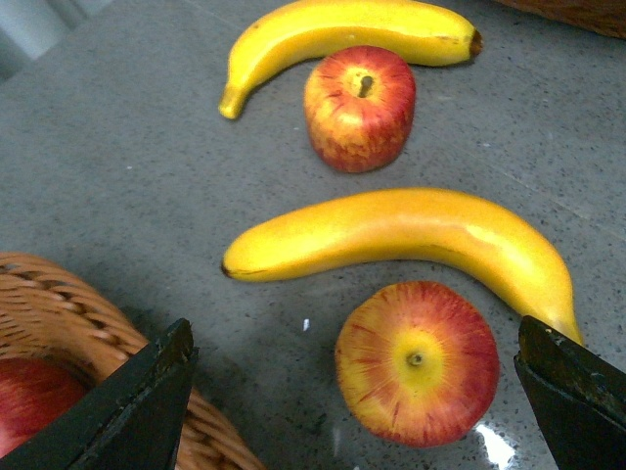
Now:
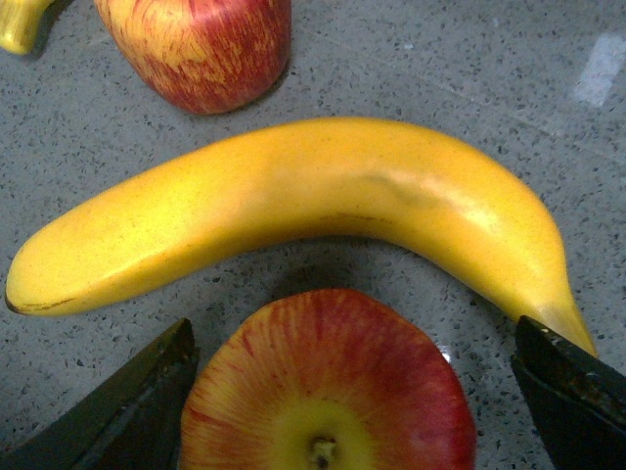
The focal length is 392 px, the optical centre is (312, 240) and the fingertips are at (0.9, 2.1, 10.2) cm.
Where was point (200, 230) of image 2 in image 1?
[348, 242]
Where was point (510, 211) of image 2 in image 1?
[539, 259]
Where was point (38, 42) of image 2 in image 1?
[241, 112]
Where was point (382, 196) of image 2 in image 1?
[461, 238]
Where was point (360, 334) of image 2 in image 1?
[443, 301]
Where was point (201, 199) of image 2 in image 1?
[352, 224]
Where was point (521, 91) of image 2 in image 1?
[563, 185]
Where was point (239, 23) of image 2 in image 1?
[387, 127]
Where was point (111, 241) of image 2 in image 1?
[296, 240]
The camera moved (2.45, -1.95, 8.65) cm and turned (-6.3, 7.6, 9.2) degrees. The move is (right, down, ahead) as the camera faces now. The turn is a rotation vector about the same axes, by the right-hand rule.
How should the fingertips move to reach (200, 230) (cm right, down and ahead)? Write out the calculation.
Match in image 1: (348, 242)
Lens distortion: small
With the camera's turn undone = (348, 242) rotated by (6.3, -7.6, -9.2) degrees = (293, 197)
Parallax in x = 293 - 200 = 93 px
Pixels from centre = 293 - 312 = -19 px
Depth = (focal length · move right - pixels from centre · move ahead) / parallax = (392 · 2.45 - (-19) · 8.65) / 93 = (960.4 - (-164.35)) / 93 = 1124.75 / 93 = 12.1 cm
Right of the camera = (x - centre x) · depth / focal length = (200 - 312) · 12.1 / 392 = -3.5 cm
Down from the camera = (y - centre y) · depth / focal length = (230 - 240) · 12.1 / 392 = -0.3 cm
From the fingertips = (right, down, depth) - fingertips = (-3.5, -0.3, 12.1) - (0.9, 2.1, 10.2) = (-4.4, -2.4, 1.9) cm
Between the fingers? no
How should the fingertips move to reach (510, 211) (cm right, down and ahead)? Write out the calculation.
Match in image 1: (539, 259)
Lens distortion: small
With the camera's turn undone = (539, 259) rotated by (6.3, -7.6, -9.2) degrees = (472, 186)
Parallax in x = 472 - 510 = -38 px
Pixels from centre = 472 - 312 = 160 px
Depth = (focal length · move right - pixels from centre · move ahead) / parallax = (392 · 2.45 - 160 · 8.65) / (-38) = (960.4 - 1384) / (-38) = -423.6 / (-38) = 11.1 cm
Right of the camera = (x - centre x) · depth / focal length = (510 - 312) · 11.1 / 392 = 5.6 cm
Down from the camera = (y - centre y) · depth / focal length = (211 - 240) · 11.1 / 392 = -0.8 cm
From the fingertips = (right, down, depth) - fingertips = (5.6, -0.8, 11.1) - (0.9, 2.1, 10.2) = (4.7, -2.9, 0.9) cm
Between the fingers? no
